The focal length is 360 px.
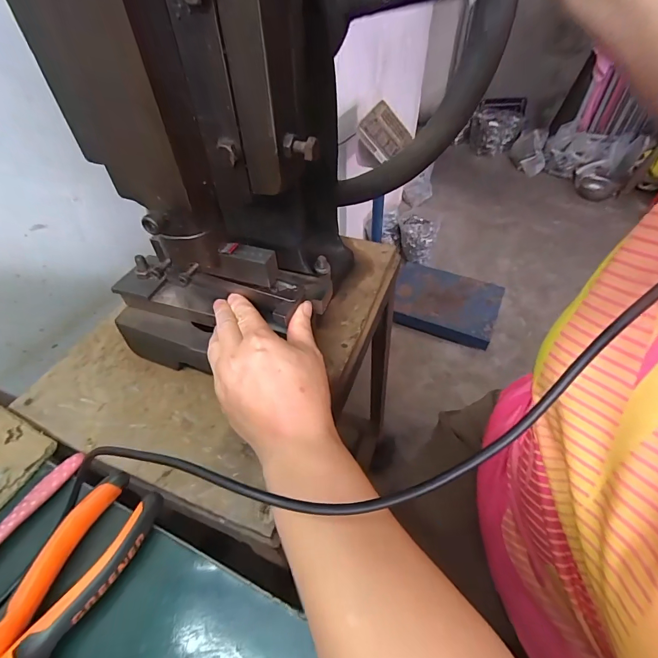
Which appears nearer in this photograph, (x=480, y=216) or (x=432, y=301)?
(x=432, y=301)

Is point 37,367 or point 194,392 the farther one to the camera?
point 37,367

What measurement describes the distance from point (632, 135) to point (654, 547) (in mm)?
2658

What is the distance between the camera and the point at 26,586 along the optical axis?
22.3cm

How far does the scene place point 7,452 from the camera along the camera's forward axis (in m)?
0.296

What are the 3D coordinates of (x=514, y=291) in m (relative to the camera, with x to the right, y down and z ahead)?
(0.793, -0.161, 1.533)

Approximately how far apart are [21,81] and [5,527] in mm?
441

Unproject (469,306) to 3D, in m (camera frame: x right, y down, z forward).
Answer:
(0.523, -0.085, 1.333)

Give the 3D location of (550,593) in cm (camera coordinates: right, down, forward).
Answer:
(17.4, 20.7, 28.1)

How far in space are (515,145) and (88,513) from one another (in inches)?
106.21

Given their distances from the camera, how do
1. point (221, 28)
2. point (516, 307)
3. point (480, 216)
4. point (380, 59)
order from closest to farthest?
1. point (221, 28)
2. point (380, 59)
3. point (516, 307)
4. point (480, 216)

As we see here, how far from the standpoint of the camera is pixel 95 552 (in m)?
0.248

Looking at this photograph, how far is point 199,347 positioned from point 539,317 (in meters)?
1.423

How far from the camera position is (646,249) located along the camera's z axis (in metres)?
0.188

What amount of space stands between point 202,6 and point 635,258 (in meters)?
0.255

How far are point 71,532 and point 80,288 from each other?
383mm

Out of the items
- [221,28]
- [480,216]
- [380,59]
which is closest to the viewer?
[221,28]

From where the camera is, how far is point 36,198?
1.431 ft

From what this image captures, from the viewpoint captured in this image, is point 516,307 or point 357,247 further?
point 516,307

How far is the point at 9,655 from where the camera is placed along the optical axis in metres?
0.195

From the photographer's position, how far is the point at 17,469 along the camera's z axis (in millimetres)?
285

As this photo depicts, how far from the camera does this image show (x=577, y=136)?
207.6cm

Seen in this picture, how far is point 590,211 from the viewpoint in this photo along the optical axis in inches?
72.33
